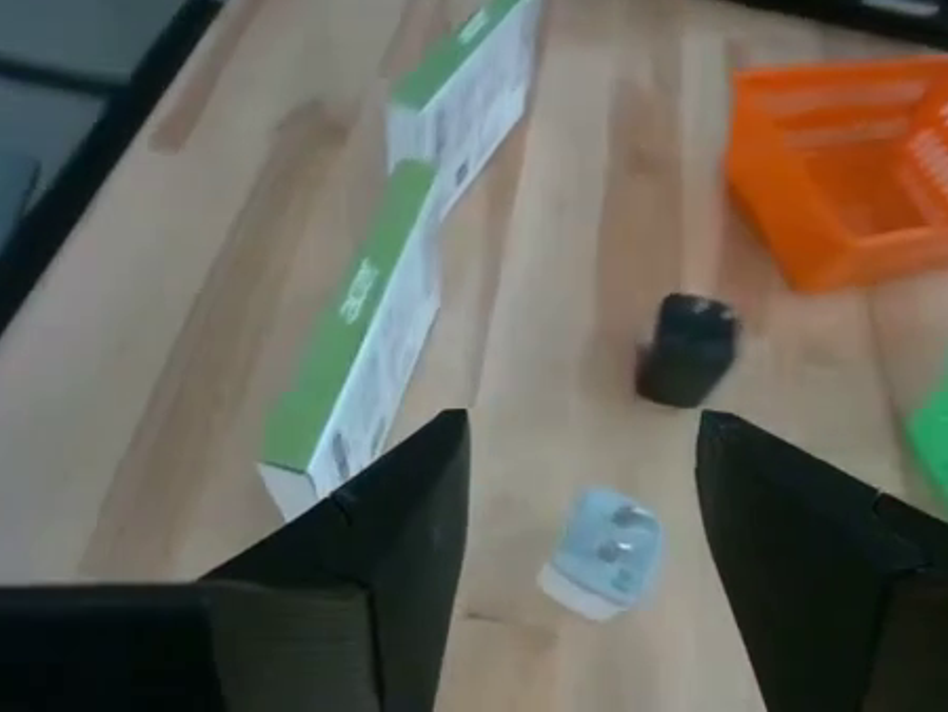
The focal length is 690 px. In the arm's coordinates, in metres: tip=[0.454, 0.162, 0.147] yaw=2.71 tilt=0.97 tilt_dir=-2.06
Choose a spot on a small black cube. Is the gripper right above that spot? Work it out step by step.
Small black cube: pixel (687, 348)
Spot straight below the gripper: (521, 639)
Offset right in the picture: about 0.062 m
Offset up in the picture: about 0.102 m
Picture right, in the arm's axes = (cos(yaw), sin(yaw)) = (cos(2.71), sin(2.71)) = (-0.908, 0.418)
Picture up, in the arm's axes = (-sin(yaw), cos(yaw)) = (-0.418, -0.908)
Move = offset right * picture right + offset up * picture up = 0.062 * (-0.908, 0.418) + 0.102 * (-0.418, -0.908) = (-0.099, -0.067) m
Goal = tip + move = (0.454, 0.162) + (-0.099, -0.067) = (0.355, 0.095) m
Distance to move = sqrt((-0.099)^2 + (-0.067)^2) = 0.120 m
Lined up (within 0.02 m)? 0.120 >= 0.02, so no
